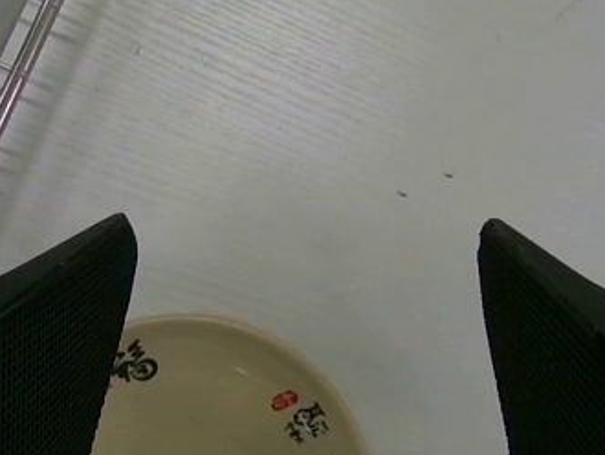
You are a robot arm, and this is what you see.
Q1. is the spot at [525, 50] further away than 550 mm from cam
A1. No

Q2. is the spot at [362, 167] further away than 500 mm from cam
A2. No

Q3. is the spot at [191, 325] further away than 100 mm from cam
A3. Yes

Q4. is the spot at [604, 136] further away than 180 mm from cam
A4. Yes

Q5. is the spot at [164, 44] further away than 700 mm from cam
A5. No

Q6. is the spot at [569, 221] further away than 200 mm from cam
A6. Yes

